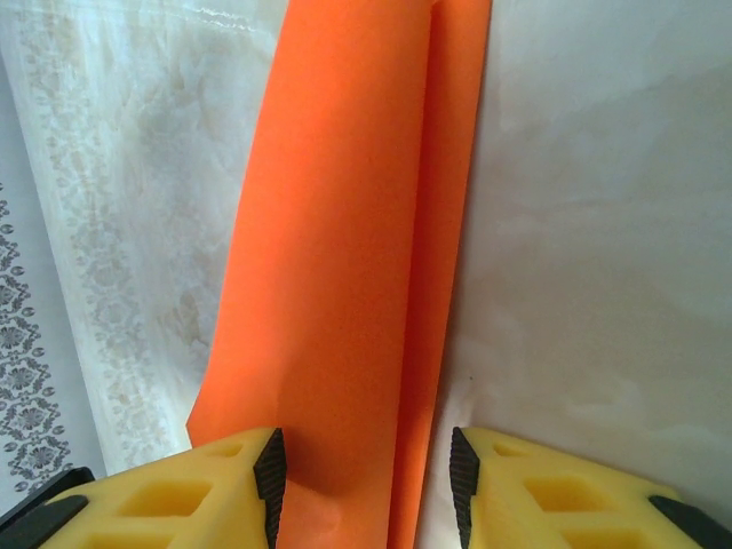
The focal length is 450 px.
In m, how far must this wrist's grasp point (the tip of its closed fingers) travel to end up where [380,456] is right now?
0.007

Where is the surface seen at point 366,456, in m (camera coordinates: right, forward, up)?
(0.000, 0.099, -0.039)

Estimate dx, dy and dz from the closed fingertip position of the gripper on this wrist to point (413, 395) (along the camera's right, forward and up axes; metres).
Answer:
(0.010, 0.006, 0.010)

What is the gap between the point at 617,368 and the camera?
69 millimetres

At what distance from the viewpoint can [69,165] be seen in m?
0.387

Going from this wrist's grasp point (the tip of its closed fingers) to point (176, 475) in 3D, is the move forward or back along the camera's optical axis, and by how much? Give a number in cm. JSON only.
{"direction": "back", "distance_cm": 2.2}

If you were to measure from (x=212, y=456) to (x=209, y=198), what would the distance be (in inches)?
4.65

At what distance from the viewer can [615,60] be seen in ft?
0.198

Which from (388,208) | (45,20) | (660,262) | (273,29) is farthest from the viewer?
(45,20)

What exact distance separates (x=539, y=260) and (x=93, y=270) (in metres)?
0.425

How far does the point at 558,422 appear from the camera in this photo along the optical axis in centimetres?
7.8

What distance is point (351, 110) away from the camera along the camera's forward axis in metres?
0.086

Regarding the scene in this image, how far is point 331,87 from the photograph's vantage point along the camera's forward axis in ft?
0.289

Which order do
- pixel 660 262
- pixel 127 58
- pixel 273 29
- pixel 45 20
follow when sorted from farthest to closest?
pixel 45 20 > pixel 127 58 > pixel 273 29 > pixel 660 262

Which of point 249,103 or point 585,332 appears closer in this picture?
point 585,332

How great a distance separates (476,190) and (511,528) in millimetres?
54

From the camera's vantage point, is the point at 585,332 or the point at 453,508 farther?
the point at 453,508

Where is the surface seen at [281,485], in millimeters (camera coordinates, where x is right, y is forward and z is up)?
(-18, 93, -43)

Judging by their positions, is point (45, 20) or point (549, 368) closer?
point (549, 368)

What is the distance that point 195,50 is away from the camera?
156 millimetres

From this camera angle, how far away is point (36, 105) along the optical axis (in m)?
0.457

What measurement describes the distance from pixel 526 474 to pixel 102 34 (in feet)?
0.930

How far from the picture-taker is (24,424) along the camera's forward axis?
2.043 ft

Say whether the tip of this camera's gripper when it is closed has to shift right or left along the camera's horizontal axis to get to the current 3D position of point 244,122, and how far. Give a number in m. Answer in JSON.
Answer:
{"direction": "left", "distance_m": 0.039}

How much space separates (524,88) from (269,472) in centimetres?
8.1

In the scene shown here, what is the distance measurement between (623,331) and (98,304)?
1.482 feet

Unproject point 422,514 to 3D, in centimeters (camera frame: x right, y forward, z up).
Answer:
(1.4, 11.3, -5.9)
